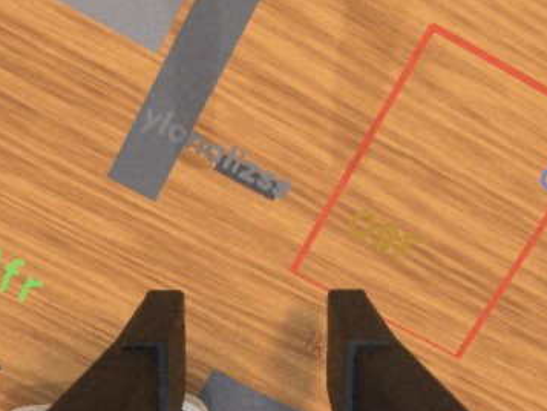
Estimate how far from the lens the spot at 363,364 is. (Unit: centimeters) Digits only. 12.7
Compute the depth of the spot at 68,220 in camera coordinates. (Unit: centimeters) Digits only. 20.2
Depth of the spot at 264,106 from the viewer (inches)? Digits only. 7.6
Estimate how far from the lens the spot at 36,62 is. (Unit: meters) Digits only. 0.190
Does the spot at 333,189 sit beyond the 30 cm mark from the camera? Nope.
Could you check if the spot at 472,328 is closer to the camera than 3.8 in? Nope.
